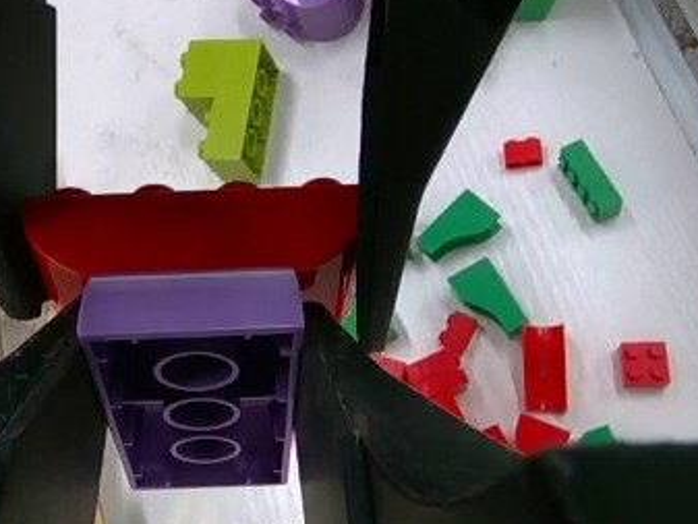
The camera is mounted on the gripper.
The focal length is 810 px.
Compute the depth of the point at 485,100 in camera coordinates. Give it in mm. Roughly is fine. About 383 mm.
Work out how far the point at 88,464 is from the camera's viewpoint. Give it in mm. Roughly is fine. About 122 mm.
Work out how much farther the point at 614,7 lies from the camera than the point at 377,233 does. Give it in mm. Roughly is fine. About 258 mm.
